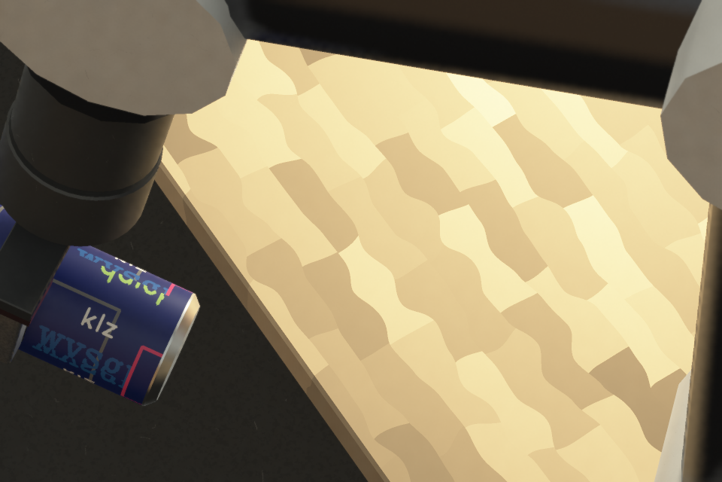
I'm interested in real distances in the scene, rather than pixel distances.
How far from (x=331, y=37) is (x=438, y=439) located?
1.494ft

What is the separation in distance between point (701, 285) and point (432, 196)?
17.16 inches

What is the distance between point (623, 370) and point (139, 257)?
0.96 metres

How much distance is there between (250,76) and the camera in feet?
4.22

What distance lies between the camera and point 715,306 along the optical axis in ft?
2.60

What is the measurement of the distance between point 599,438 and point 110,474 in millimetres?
877

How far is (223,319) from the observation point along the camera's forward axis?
2.05 meters

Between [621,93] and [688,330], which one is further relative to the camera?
[688,330]

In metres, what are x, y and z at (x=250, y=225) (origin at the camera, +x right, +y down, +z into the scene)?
(-0.060, -0.008, 1.235)

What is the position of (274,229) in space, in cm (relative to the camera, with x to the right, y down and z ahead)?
(-4.7, -0.6, 123.4)

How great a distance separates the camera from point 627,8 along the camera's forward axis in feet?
2.23

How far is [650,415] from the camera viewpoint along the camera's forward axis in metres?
1.18

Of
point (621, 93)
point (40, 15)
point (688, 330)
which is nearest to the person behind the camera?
point (621, 93)

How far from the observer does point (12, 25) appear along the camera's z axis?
0.79 m

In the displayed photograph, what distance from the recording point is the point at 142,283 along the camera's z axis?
96.7 cm

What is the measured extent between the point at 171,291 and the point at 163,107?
0.18 metres

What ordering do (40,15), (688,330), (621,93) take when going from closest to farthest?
(621,93) < (40,15) < (688,330)

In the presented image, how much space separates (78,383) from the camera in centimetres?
201.7

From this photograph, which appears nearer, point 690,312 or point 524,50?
point 524,50

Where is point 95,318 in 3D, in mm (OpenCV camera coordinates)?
(-111, 32, 955)

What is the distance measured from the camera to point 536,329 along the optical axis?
1.20 m

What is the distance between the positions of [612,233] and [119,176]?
16.71 inches

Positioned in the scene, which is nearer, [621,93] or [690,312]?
[621,93]
